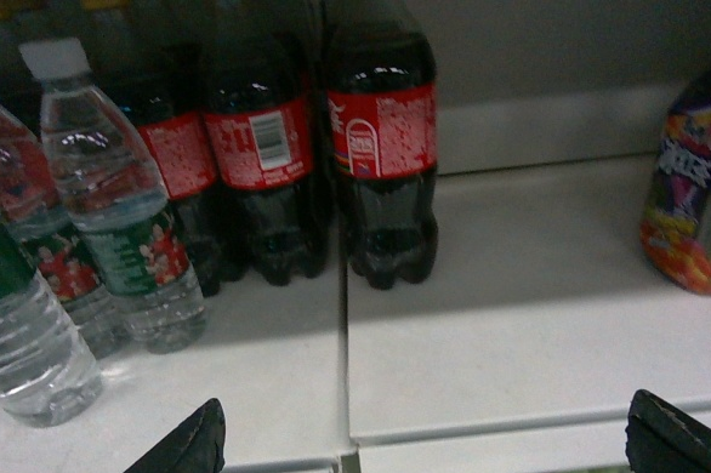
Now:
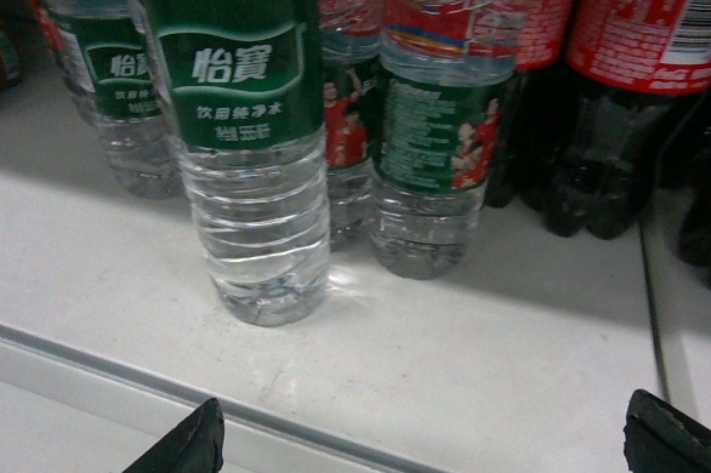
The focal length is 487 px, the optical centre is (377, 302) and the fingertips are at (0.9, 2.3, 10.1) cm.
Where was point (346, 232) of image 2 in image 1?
[115, 337]
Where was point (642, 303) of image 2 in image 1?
[334, 313]
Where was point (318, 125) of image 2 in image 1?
[29, 279]
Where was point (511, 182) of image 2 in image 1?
[233, 261]
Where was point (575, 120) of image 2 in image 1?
[247, 212]
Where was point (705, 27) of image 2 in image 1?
[273, 145]
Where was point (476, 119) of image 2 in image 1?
[148, 240]
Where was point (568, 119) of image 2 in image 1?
[242, 213]
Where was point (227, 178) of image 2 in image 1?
out of view
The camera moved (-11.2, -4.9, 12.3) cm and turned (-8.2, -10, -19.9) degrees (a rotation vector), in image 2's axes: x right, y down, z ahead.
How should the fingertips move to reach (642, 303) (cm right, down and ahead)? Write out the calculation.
Same point in image 1: (334, 313)
Lens distortion: small
Without the rotation = (334, 313) rotated by (8.2, 10, 19.9) degrees = (429, 244)
Parallax in x = 429 - 642 = -213 px
Pixels from centre = 429 - 377 = 52 px
Depth = (focal length · move right - pixels from centre · move ahead) / parallax = (487 · (-11.2) - 52 · 12.3) / (-213) = (-5454.4 - 639.6) / (-213) = -6094 / (-213) = 28.6 cm
Right of the camera = (x - centre x) · depth / focal length = (642 - 377) · 28.6 / 487 = 15.6 cm
Down from the camera = (y - centre y) · depth / focal length = (303 - 302) · 28.6 / 487 = 0.1 cm
From the fingertips = (right, down, depth) - fingertips = (15.6, 0.1, 28.6) - (0.9, 2.3, 10.1) = (14.7, -2.2, 18.5) cm
Is that point where the fingertips would close? no
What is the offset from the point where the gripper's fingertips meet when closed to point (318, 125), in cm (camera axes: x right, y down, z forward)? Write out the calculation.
Same point in image 1: (29, 279)
Lens distortion: small
Without the rotation = (29, 279) rotated by (8.2, 10, 19.9) degrees = (171, 119)
Parallax in x = 171 - 318 = -147 px
Pixels from centre = 171 - 377 = -206 px
Depth = (focal length · move right - pixels from centre · move ahead) / parallax = (487 · (-11.2) - (-206) · 12.3) / (-147) = (-5454.4 - (-2533.8)) / (-147) = -2920.6 / (-147) = 19.9 cm
Right of the camera = (x - centre x) · depth / focal length = (318 - 377) · 19.9 / 487 = -2.4 cm
Down from the camera = (y - centre y) · depth / focal length = (125 - 302) · 19.9 / 487 = -7.2 cm
From the fingertips = (right, down, depth) - fingertips = (-2.4, -7.2, 19.9) - (0.9, 2.3, 10.1) = (-3.3, -9.5, 9.8) cm
Is that point where the fingertips would close? no
